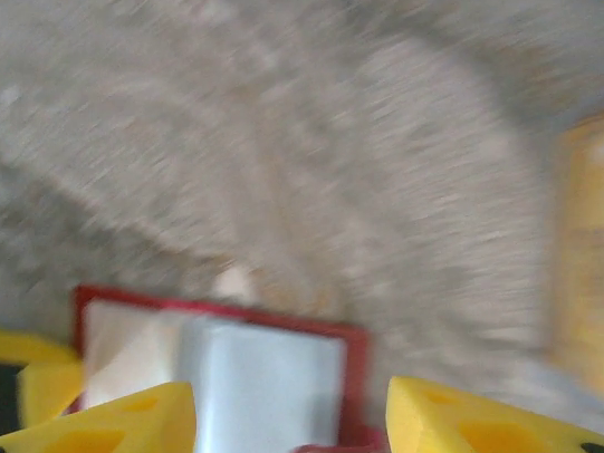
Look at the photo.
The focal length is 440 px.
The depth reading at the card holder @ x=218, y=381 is 19.9 cm.
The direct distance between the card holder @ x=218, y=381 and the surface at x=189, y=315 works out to 3.5 cm.
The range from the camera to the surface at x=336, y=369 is 19.1 cm.
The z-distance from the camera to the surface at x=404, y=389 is 8.3 cm.
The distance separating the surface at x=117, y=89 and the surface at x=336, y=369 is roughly 17.9 cm.
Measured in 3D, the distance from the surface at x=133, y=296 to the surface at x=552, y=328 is 19.1 cm.
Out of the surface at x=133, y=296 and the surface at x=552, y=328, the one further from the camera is the surface at x=133, y=296.
